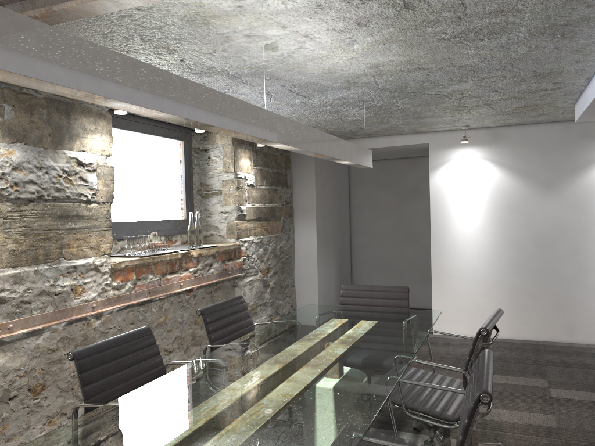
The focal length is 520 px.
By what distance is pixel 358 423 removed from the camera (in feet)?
5.17

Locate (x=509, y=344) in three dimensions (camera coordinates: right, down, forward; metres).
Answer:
(2.06, 1.18, 5.00)

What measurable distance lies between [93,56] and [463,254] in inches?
189

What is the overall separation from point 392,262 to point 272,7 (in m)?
5.39

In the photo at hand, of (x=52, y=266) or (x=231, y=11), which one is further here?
(x=52, y=266)

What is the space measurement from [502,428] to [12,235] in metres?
3.00

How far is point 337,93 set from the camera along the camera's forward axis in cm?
351

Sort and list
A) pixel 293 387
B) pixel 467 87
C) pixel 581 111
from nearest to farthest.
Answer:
pixel 293 387 < pixel 467 87 < pixel 581 111

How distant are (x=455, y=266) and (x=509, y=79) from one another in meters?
2.57

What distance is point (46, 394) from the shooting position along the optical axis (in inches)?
111

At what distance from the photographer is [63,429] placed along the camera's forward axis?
1.59 meters

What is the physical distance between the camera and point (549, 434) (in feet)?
9.96

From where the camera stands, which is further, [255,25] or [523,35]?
[523,35]

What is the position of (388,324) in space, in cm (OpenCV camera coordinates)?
(51, 57, 289)

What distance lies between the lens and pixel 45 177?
2806 mm

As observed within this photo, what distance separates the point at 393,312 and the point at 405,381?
1199mm

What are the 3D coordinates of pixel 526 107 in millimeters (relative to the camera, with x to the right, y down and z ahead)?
(1866, -944, 4196)

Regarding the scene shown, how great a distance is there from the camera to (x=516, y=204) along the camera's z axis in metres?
5.14

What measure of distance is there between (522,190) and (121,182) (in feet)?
12.4

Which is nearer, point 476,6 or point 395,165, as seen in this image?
point 476,6

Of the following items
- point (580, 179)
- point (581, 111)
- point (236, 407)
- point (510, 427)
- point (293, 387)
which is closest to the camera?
point (236, 407)

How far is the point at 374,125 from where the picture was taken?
4894 millimetres

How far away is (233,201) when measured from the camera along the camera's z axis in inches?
190
